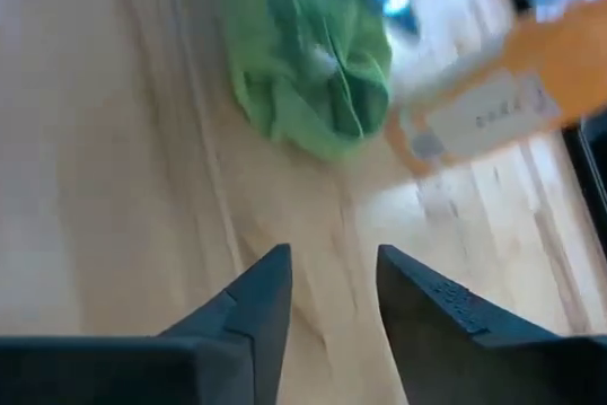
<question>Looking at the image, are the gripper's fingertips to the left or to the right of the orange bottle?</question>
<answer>Left</answer>
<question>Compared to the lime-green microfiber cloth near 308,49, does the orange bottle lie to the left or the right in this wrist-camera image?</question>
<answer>Right</answer>
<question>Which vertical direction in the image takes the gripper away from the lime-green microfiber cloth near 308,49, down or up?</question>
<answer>Down</answer>
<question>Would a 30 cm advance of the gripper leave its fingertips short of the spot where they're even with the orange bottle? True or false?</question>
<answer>False</answer>
